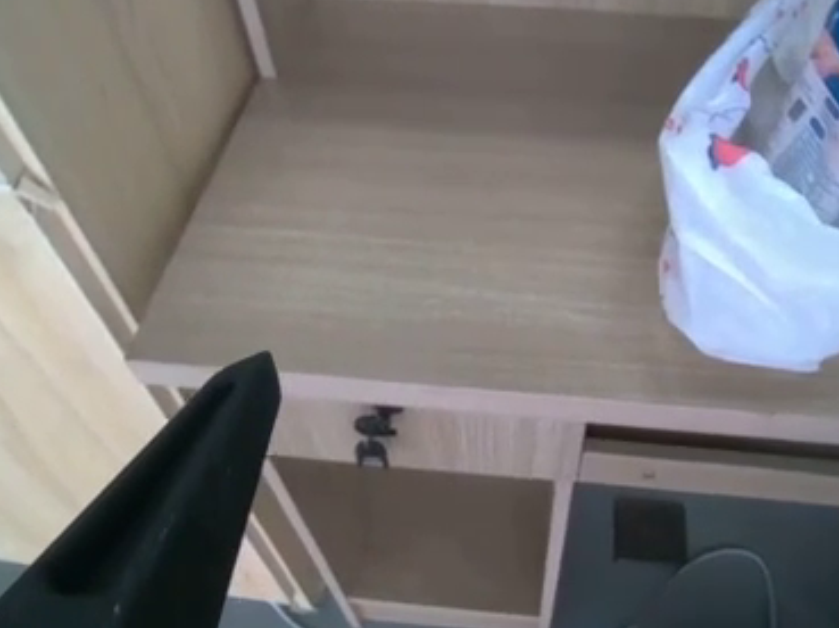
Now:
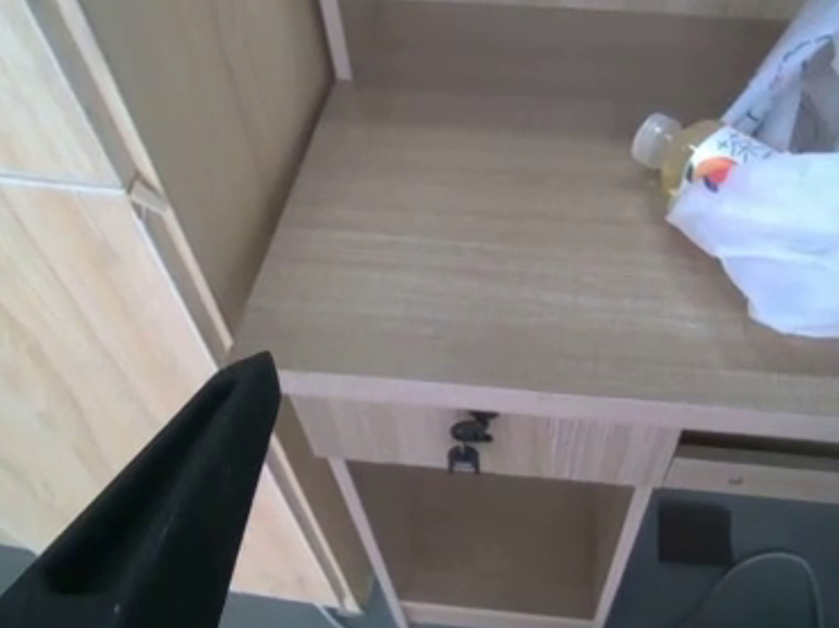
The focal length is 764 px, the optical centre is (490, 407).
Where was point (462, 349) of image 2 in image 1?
[363, 344]
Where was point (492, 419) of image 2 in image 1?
[396, 414]
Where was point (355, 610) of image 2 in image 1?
[308, 608]
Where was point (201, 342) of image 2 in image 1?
[109, 337]
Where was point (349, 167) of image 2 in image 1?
[266, 164]
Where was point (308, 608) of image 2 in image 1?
[261, 605]
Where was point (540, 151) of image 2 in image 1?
[457, 148]
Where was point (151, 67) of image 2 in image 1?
[36, 63]
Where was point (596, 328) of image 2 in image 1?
[498, 323]
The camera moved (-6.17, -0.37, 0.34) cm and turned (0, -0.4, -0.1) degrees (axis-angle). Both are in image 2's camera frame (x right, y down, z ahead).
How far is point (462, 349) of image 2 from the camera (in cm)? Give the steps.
Same point in image 1: (363, 344)
Lens distortion: small
With the camera's turn undone = (363, 344) rotated by (0, 0.4, 0.1) degrees = (369, 344)
Parallax in x = 369 - 462 = -93 px
Pixels from centre = 369 - 490 = -121 px
Depth = (focal length × move right - pixels from centre × move ahead) / parallax = (764 × (-6.17) - (-121) × 0.34) / (-93) = (-4713.88 - (-41.14)) / (-93) = -4672.74 / (-93) = 50.2 cm
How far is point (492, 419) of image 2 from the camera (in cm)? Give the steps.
Same point in image 1: (396, 414)
Lens distortion: small
With the camera's turn undone = (396, 414) rotated by (0, 0.4, 0.1) degrees = (401, 414)
Parallax in x = 401 - 492 = -91 px
Pixels from centre = 401 - 490 = -89 px
Depth = (focal length × move right - pixels from centre × move ahead) / parallax = (764 × (-6.17) - (-89) × 0.34) / (-91) = (-4713.88 - (-30.26)) / (-91) = -4683.62 / (-91) = 51.5 cm
